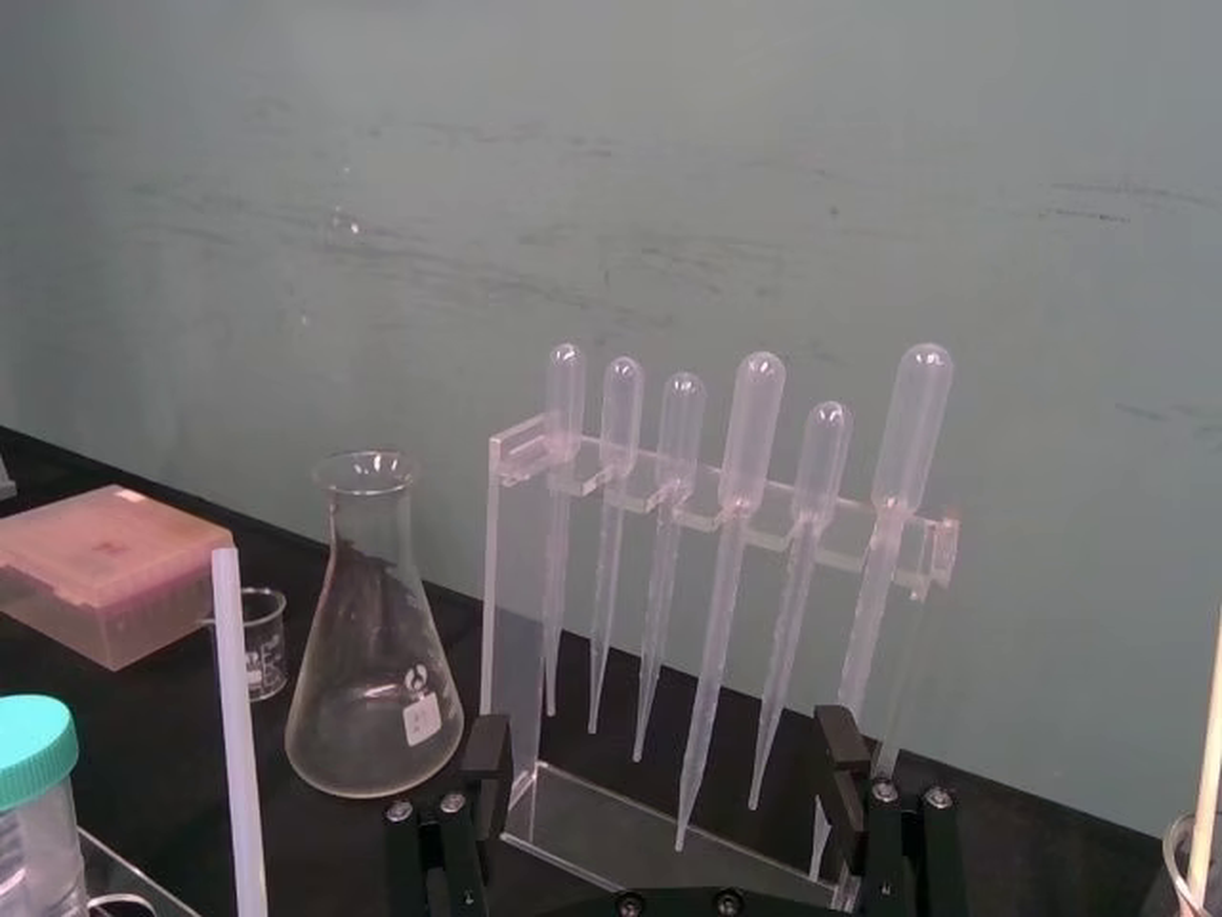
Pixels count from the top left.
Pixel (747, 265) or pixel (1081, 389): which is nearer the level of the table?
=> pixel (1081, 389)
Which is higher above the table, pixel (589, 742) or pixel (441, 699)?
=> pixel (441, 699)
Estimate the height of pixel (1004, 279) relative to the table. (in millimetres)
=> 222 millimeters
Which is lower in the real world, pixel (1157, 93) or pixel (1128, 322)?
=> pixel (1128, 322)
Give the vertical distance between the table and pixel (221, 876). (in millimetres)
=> 0 millimeters
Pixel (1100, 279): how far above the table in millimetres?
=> 230 millimeters
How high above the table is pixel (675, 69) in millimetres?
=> 351 millimeters
